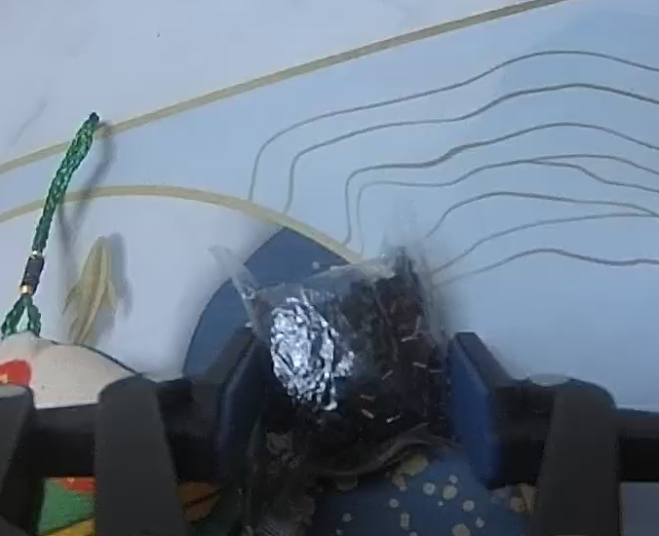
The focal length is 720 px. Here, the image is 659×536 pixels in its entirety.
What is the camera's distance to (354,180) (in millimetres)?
208

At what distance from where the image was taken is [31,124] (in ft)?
0.802

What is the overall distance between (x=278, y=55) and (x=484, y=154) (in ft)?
0.258

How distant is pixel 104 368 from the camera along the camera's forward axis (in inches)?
6.43

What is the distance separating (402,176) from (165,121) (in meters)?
0.082

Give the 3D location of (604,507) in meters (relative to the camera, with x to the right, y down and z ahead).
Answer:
(0.027, 0.025, 0.067)

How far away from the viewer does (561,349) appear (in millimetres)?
176

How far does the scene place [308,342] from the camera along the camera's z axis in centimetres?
13.6

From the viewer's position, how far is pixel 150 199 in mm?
220

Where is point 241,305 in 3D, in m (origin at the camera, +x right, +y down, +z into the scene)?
(-0.024, 0.010, 0.199)

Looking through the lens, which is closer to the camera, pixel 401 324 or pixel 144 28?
pixel 401 324

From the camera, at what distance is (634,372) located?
0.556 feet

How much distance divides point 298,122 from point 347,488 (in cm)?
11.1

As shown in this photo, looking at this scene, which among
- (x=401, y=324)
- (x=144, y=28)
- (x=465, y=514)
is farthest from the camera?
(x=144, y=28)

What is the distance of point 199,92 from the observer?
0.767ft

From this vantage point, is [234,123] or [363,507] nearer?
[363,507]

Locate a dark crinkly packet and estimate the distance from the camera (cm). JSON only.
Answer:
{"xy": [347, 351], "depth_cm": 13.6}

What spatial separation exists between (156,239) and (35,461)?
132mm
